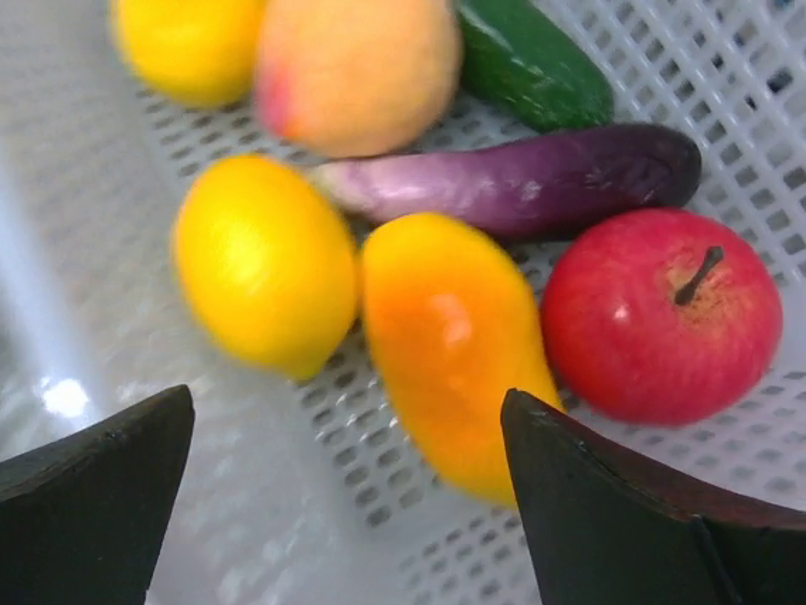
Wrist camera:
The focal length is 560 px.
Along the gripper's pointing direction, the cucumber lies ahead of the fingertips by 14.7 cm.
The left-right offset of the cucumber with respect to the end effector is 7.2 cm to the right.
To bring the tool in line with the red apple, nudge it right.
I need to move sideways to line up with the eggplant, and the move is 6.5 cm to the right.
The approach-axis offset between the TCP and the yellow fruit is 5.8 cm.
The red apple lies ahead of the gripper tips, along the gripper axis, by 4.1 cm.
